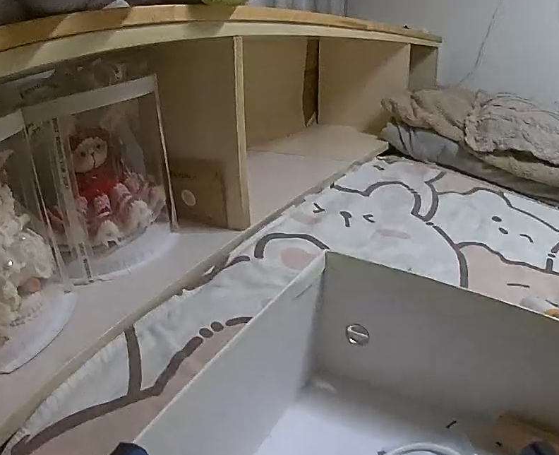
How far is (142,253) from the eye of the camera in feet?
1.653

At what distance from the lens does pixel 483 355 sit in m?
0.278

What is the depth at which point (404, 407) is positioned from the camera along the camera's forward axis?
31.3 cm

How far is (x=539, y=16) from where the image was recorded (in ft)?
3.416

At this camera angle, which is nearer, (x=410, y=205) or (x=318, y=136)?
(x=410, y=205)

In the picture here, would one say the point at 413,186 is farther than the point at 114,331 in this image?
Yes

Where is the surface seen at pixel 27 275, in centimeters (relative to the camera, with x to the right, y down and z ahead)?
(-24.7, 3.4, 37.2)

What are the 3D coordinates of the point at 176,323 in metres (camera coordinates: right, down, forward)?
(-0.103, 0.091, 0.414)

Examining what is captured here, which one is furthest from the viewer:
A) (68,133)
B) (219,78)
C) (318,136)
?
(318,136)

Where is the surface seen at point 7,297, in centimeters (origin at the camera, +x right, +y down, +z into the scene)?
(-25.3, 4.9, 34.1)

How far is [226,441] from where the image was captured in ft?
0.775

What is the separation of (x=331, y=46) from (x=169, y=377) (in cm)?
99.3

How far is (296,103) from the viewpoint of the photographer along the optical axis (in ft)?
3.641

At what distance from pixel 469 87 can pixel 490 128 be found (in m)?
0.459

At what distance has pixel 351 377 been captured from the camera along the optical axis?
346 millimetres

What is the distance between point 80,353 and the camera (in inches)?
14.13

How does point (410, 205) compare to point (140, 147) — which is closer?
point (140, 147)

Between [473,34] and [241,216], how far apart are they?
1080 mm

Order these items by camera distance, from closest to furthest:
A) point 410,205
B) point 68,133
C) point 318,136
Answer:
point 68,133, point 410,205, point 318,136

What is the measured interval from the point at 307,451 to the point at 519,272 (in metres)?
0.441

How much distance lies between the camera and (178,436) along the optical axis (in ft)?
0.623

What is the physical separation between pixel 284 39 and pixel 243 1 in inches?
24.10

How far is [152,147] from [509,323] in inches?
16.86
